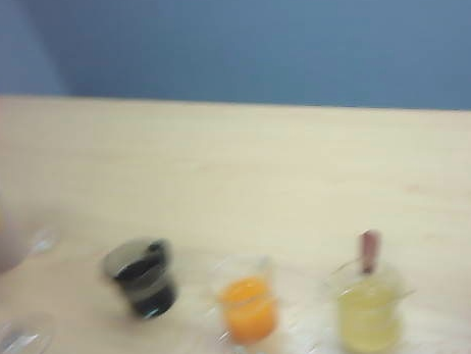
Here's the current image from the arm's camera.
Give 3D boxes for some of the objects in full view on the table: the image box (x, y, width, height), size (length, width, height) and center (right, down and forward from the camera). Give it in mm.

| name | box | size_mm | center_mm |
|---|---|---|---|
| glass of orange juice | [212, 256, 66, 89] | [117, 63, 42] | [7, 106, 459] |
| dark tinted glass cup | [103, 239, 74, 79] | [61, 59, 56] | [-88, 104, 489] |

